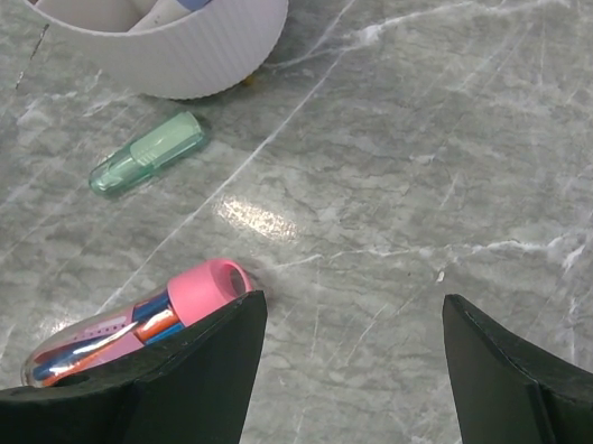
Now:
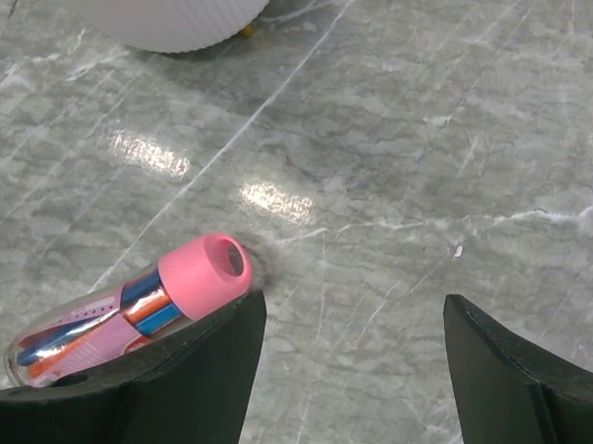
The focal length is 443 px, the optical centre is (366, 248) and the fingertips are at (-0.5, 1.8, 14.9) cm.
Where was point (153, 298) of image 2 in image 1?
[163, 317]
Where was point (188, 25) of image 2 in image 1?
[201, 73]
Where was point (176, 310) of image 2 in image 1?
[183, 327]
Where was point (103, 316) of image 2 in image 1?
[115, 334]
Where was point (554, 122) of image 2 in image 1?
[525, 162]
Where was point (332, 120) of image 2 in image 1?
[327, 157]
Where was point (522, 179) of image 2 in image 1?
[498, 213]
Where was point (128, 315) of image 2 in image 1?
[138, 333]
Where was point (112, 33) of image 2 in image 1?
[125, 79]
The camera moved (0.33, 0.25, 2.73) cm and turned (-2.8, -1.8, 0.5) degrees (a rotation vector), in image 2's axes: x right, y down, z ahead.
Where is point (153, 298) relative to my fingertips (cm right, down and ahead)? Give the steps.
In image 1: (163, 317)
Lens distortion: small
Without the rotation = (163, 317) rotated by (2.8, 1.8, -0.5) degrees = (181, 296)
Shift in x = 181 - 153 = 28 px
Pixels from centre = 181 - 366 = -185 px
Depth = (focal length × move right - pixels from centre × move ahead) / shift = (443 × 0.33 - (-185) × 2.73) / 28 = (146.19 - (-505.05)) / 28 = 651.24 / 28 = 23.3 cm
Right of the camera = (x - centre x) × depth / focal length = (153 - 366) × 23.3 / 443 = -11.2 cm
Down from the camera = (y - centre y) × depth / focal length = (298 - 248) × 23.3 / 443 = 2.6 cm
Offset = (right, down, depth) - fingertips = (-11.2, 2.6, 23.3) - (-0.5, 1.8, 14.9) = (-10.7, 0.8, 8.4) cm
Between the fingers? no
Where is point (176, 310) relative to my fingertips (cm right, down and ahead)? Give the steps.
In image 1: (183, 327)
Lens distortion: small
Without the rotation = (183, 327) rotated by (2.8, 1.8, -0.5) degrees = (201, 306)
Shift in x = 201 - 176 = 25 px
Pixels from centre = 201 - 366 = -165 px
Depth = (focal length × move right - pixels from centre × move ahead) / shift = (443 × 0.33 - (-165) × 2.73) / 25 = (146.19 - (-450.45)) / 25 = 596.64 / 25 = 23.9 cm
Right of the camera = (x - centre x) × depth / focal length = (176 - 366) × 23.9 / 443 = -10.3 cm
Down from the camera = (y - centre y) × depth / focal length = (310 - 248) × 23.9 / 443 = 3.3 cm
Offset = (right, down, depth) - fingertips = (-10.3, 3.3, 23.9) - (-0.5, 1.8, 14.9) = (-9.8, 1.5, 9.0) cm
Between the fingers? no
